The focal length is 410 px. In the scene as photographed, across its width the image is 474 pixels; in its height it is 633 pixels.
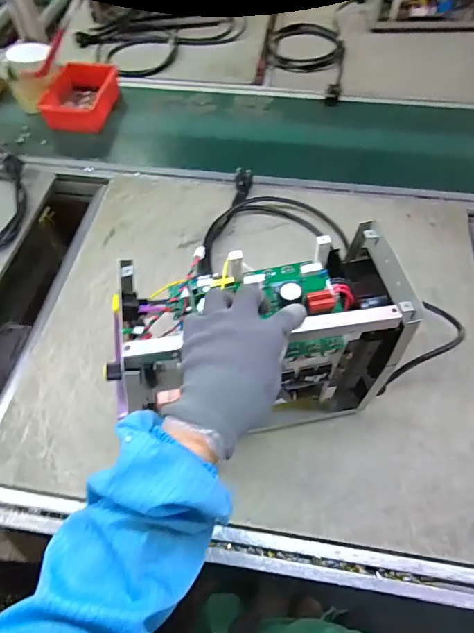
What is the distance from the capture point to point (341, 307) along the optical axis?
1.441 ft

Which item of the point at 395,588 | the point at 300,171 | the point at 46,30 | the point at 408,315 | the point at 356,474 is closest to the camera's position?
the point at 408,315

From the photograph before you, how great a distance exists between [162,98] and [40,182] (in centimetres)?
38.2

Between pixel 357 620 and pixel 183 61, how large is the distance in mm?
1435

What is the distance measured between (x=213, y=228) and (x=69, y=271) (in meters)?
0.265

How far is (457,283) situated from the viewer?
27.67 inches

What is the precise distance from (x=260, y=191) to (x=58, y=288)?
418mm

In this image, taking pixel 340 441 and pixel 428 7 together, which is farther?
pixel 428 7

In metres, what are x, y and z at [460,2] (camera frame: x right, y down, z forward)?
(0.605, -0.848, 1.105)

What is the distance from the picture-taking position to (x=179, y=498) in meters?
0.243

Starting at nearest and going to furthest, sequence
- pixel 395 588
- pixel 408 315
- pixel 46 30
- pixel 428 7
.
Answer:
pixel 408 315, pixel 395 588, pixel 46 30, pixel 428 7

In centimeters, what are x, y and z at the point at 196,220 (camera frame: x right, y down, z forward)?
(-7.8, -18.4, 78.1)

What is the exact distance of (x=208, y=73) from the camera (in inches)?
42.18

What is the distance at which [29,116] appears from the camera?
0.998m

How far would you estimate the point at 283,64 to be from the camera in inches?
43.74

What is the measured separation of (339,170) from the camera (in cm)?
86.9

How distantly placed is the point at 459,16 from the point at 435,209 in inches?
29.61

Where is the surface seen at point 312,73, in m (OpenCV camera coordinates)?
(0.198, -0.633, 1.067)

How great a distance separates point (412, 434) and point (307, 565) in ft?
0.716

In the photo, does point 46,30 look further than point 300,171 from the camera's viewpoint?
Yes

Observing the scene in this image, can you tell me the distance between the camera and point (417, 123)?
0.850m

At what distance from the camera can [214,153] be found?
3.092 feet

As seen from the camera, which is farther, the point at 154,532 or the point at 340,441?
the point at 340,441
